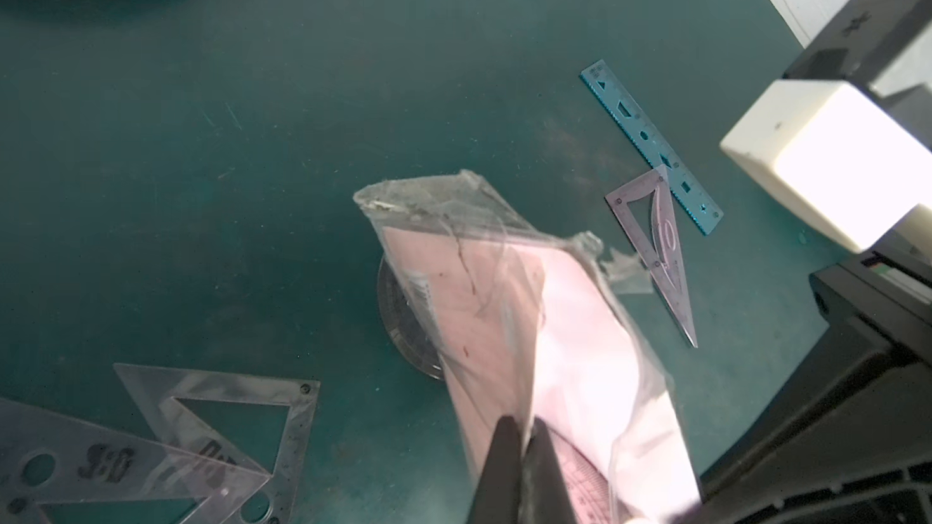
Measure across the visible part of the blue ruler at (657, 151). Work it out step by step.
Actual size ≈ 15.8 cm
Opposite edges: (590, 66), (715, 225)
Apparent size = √((715 - 590)² + (225 - 66)²) = 202 px
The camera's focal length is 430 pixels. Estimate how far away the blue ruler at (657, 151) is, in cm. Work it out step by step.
Distance from the camera = focal length · actual size / apparent size = 430 · 15.8 / 202 = 33.6 cm
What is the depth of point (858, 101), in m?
0.078
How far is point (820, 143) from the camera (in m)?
0.082
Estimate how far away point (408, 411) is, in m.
0.209
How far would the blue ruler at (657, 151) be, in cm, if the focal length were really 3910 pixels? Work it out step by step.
Distance from the camera = focal length · actual size / apparent size = 3910 · 15.8 / 202 = 305.8 cm
